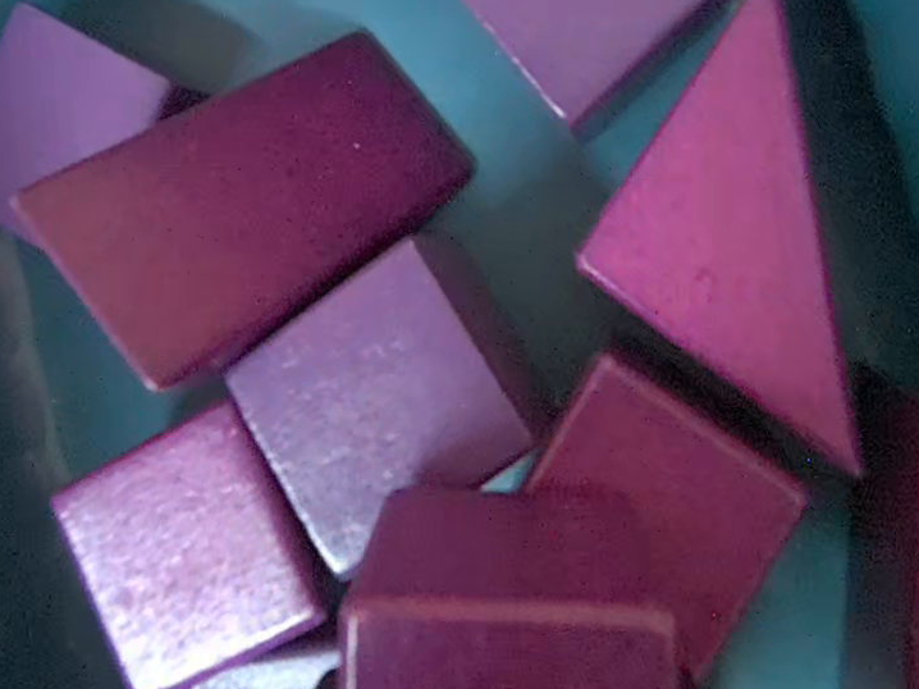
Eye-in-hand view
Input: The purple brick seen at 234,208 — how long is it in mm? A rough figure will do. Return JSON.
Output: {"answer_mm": 56}
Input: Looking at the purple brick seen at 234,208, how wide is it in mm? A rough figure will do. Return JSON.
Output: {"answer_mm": 29}
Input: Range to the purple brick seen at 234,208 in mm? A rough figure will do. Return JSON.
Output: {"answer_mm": 114}
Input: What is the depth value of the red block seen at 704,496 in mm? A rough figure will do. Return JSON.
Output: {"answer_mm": 103}
